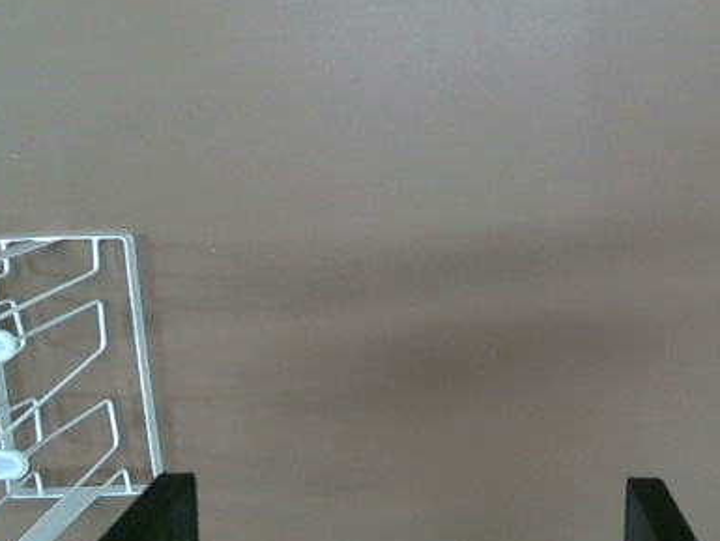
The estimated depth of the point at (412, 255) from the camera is 58.9 cm.
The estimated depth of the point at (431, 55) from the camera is 54.7 cm.
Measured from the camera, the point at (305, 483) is 65.4 cm away.
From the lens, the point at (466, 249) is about 58.0 cm away.
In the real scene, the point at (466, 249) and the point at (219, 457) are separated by 28.3 cm, point to point.
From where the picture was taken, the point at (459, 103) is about 55.3 cm away.
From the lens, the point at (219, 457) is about 66.1 cm away.
